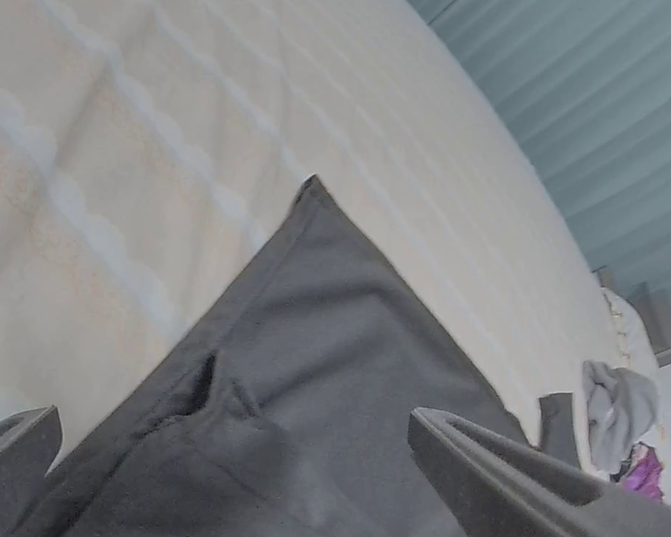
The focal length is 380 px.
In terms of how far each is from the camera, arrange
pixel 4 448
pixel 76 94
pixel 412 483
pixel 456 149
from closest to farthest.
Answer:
pixel 4 448 < pixel 76 94 < pixel 412 483 < pixel 456 149

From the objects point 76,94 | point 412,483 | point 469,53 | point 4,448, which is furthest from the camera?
point 469,53

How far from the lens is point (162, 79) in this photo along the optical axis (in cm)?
20.7

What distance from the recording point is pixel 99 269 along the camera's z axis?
0.469 ft

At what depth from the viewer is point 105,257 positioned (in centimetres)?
14.7

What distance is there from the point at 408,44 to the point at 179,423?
803 millimetres

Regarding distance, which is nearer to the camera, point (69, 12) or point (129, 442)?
point (129, 442)

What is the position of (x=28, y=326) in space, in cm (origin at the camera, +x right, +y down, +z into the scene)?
(-11.4, 2.5, 11.4)

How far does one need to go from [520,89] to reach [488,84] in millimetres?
125

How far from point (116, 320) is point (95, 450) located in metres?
0.05

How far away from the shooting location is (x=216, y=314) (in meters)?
0.18

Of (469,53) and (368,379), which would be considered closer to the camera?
(368,379)

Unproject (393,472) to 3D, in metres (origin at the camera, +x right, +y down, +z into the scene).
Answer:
(0.039, 0.123, 0.222)

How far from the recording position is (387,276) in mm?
286

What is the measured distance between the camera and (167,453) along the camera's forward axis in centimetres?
13.5

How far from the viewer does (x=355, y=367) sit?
0.23 m

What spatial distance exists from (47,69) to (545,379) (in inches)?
24.68

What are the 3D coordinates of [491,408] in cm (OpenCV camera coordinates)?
(14.8, 12.9, 34.6)

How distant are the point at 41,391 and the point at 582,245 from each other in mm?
1974

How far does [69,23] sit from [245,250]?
185mm

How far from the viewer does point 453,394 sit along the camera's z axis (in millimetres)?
309

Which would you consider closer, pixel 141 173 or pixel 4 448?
pixel 4 448

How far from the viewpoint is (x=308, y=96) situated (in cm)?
32.7
